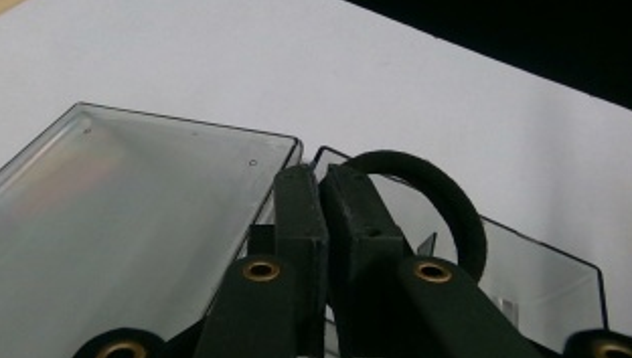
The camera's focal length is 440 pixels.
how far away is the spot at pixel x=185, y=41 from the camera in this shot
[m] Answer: ~0.272m.
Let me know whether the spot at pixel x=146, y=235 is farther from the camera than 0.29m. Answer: No.
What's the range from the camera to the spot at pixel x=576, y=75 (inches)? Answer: ~16.7in.
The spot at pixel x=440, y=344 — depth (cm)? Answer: ~5.9cm.
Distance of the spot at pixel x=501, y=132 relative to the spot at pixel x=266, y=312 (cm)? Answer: ~26.9cm.
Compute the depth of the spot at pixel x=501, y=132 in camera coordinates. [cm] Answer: ~29.5cm.
